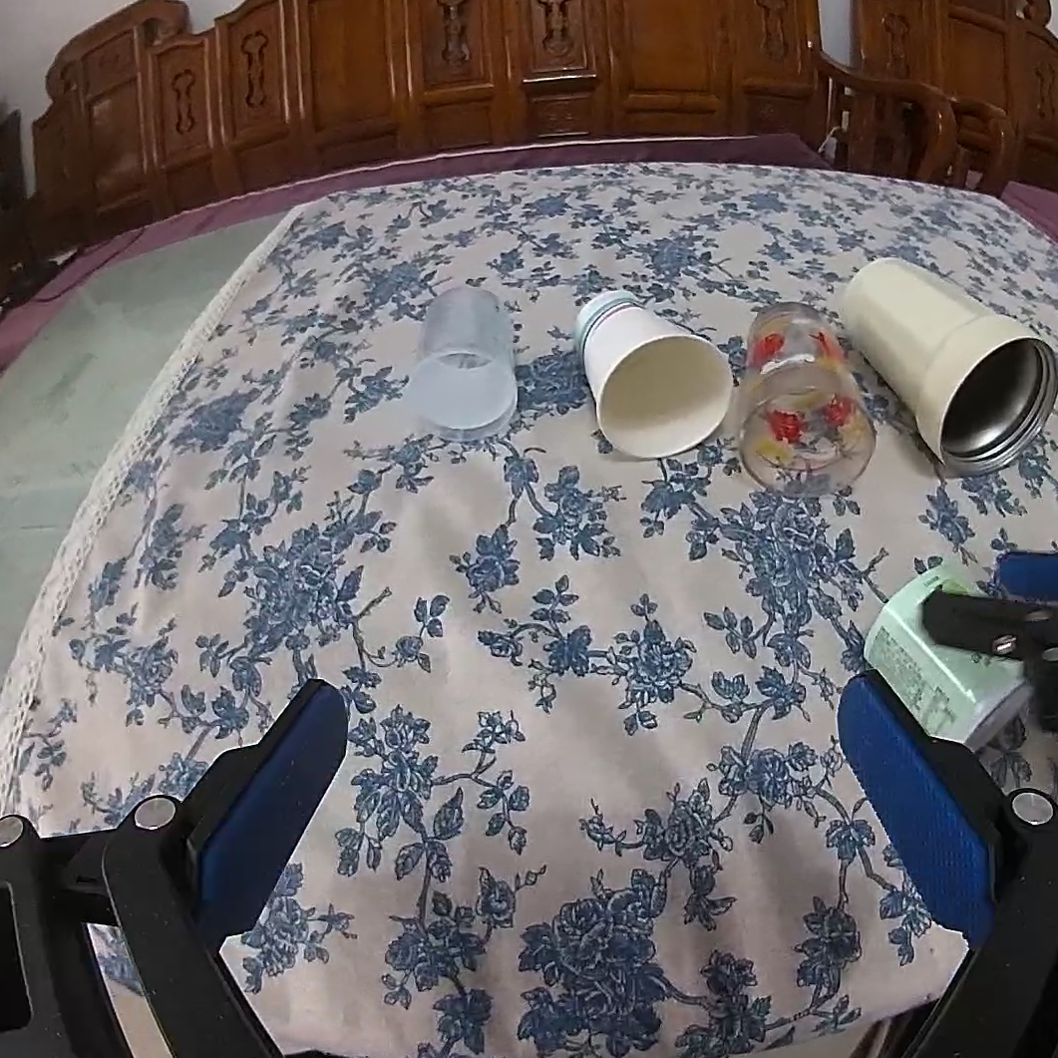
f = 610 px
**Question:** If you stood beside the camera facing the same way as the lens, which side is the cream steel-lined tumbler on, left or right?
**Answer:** right

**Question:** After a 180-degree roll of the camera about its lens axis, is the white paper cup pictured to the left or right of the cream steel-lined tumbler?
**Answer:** right

